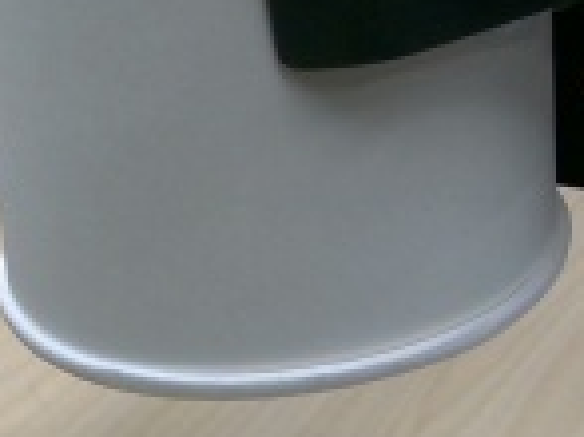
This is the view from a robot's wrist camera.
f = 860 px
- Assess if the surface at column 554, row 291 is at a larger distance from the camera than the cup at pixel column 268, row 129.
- yep
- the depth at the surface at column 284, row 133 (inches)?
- 3.5 in
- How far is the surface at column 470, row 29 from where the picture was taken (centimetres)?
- 8.3 cm
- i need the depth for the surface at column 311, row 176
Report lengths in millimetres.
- 92 mm
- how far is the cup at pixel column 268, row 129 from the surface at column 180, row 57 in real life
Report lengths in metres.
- 0.011 m
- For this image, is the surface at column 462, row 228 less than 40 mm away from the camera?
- nope
